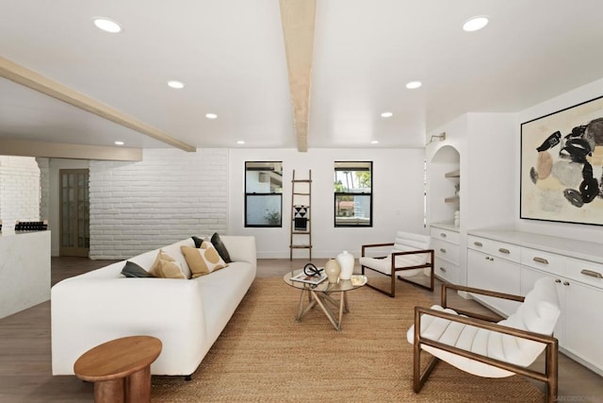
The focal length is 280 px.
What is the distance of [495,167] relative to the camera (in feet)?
11.7

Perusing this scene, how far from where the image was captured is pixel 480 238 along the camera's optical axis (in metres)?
3.39

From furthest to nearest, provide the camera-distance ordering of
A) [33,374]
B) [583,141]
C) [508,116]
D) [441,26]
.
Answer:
[508,116]
[583,141]
[33,374]
[441,26]

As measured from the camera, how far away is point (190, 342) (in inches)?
72.9

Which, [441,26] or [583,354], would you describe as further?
[583,354]

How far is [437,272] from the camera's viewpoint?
14.2 ft

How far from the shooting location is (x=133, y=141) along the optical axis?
511 centimetres

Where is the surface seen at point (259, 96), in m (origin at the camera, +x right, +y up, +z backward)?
(-0.44, 1.09, -2.94)

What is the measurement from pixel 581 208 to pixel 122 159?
23.1ft

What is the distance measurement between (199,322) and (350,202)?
4.67 metres

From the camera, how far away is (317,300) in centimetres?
287

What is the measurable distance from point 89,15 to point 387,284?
424 centimetres

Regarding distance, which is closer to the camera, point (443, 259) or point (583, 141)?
point (583, 141)

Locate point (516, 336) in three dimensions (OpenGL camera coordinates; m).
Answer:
(1.15, -0.72, -1.50)

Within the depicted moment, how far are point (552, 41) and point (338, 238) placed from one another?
466 centimetres

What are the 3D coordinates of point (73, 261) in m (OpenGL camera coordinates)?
(-4.70, -1.24, -5.80)

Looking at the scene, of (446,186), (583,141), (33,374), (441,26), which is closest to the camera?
(441,26)

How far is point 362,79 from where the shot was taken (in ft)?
8.17

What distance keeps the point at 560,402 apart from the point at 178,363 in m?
2.45

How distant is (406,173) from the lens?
19.9ft

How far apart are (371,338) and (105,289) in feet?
7.08

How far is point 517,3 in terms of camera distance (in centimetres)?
153

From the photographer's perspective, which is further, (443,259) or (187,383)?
(443,259)
